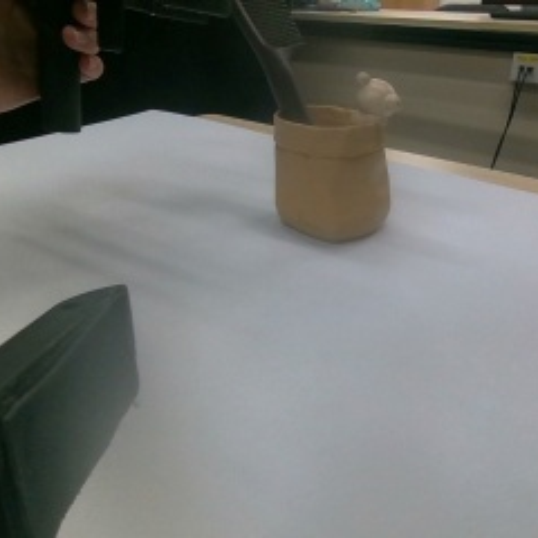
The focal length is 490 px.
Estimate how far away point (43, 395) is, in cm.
6.0
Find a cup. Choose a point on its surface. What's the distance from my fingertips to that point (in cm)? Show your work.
Where the fingertips would meet: pixel (362, 306), depth ≈ 11.2 cm
Cup: pixel (332, 171), depth ≈ 31.4 cm
Forward = object depth - fingertip depth = 31.4 - 11.2 = 20.2 cm
Right of the fingertips ≈ -0.3 cm
Down from the fingertips ≈ -7.2 cm
Distance = √(forward² + right² + down²) = √(20.2² + (-0.3)² + (-7.2)²) = 21.4 cm
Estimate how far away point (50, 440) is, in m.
0.061
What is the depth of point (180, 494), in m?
0.172
